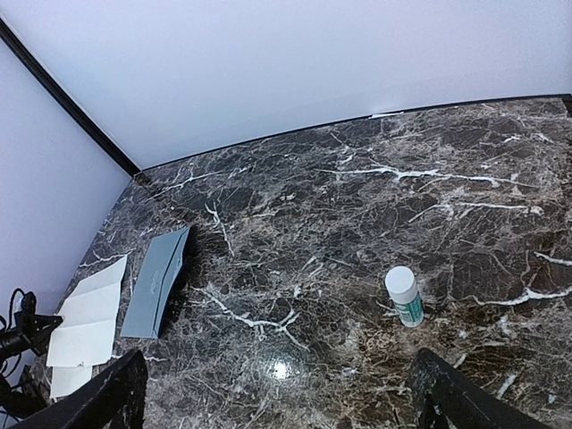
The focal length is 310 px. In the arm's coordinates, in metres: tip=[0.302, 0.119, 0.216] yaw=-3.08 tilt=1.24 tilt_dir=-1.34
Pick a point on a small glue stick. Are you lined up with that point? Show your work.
Small glue stick: pixel (399, 281)
Spot straight below the gripper: (382, 411)
Gap right in the image ~ 0.042 m
Gap up in the image ~ 0.086 m
Image right, in the arm's axes = (cos(yaw), sin(yaw)) = (cos(-3.08), sin(-3.08)) = (-0.998, -0.062)
Image up, in the arm's axes = (-sin(yaw), cos(yaw)) = (0.062, -0.998)
Move = gap right * image right + gap up * image up = 0.042 * (-0.998, -0.062) + 0.086 * (0.062, -0.998) = (-0.037, -0.088) m
Goal = tip + move = (0.302, 0.119) + (-0.037, -0.088) = (0.265, 0.031) m
Length of the move = sqrt((-0.037)**2 + (-0.088)**2) = 0.095 m
Lined up (within 0.02 m)? 0.095 >= 0.02, so no
